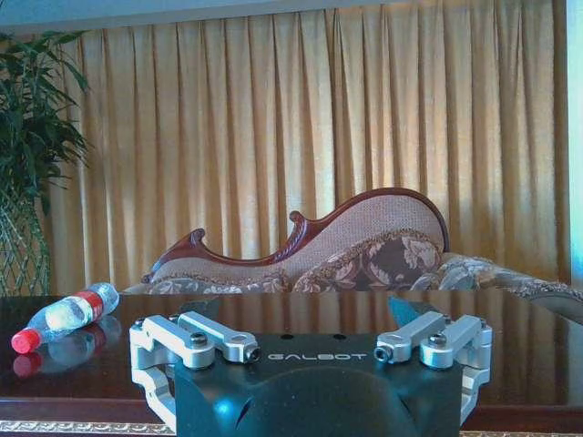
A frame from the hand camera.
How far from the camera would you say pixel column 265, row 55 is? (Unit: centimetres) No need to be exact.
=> 249 cm
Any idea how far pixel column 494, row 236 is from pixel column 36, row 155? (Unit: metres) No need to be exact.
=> 2.84 m
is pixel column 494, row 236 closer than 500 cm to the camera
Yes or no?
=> Yes
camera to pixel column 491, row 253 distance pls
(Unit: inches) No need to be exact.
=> 94 in
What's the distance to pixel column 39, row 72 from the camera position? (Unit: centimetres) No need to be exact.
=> 205 cm
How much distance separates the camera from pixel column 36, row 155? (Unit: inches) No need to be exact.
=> 76 in
